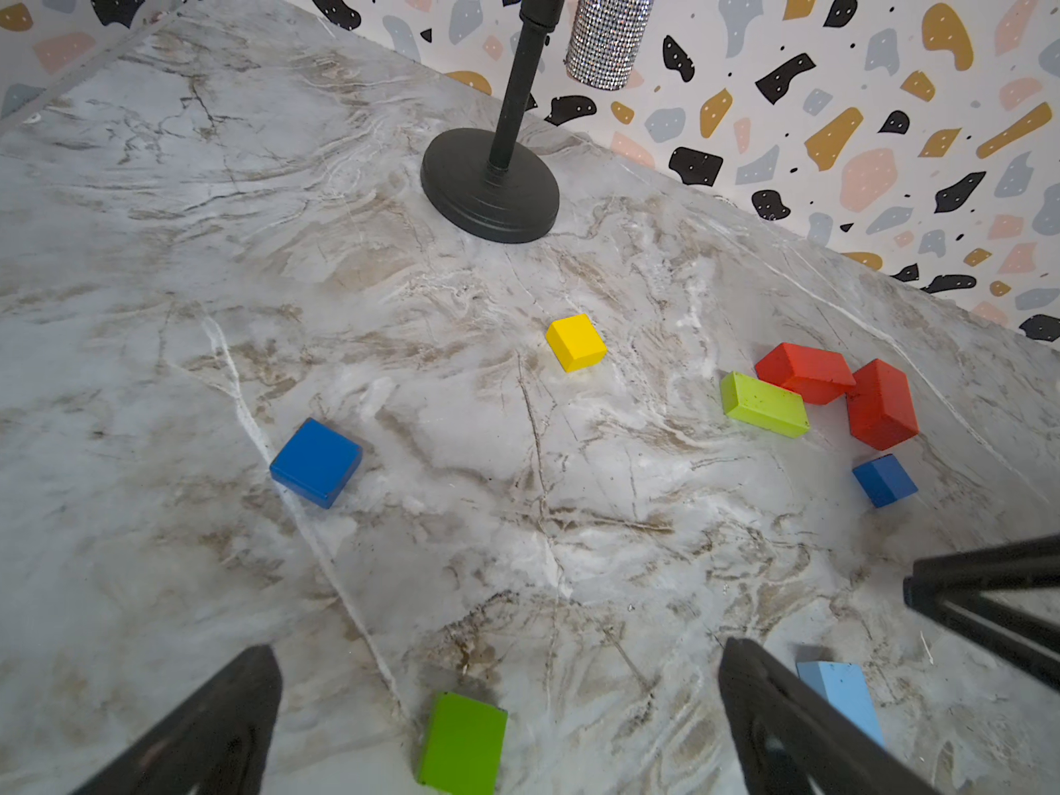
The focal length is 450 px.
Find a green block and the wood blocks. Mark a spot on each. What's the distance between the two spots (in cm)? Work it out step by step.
Green block: pixel (463, 744), depth ≈ 17.6 cm
Wood blocks: pixel (576, 342), depth ≈ 29.7 cm
Offset in the image plane ≈ 17.8 cm
Depth offset = 29.7 - 17.6 = 12.1 cm
Straight-line distance = sqrt(offset in the image plane^2 + depth offset^2) = sqrt(17.8^2 + 12.1^2) = 21.5 cm
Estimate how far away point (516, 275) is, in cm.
33.3
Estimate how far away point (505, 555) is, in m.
0.231
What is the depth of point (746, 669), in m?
0.084
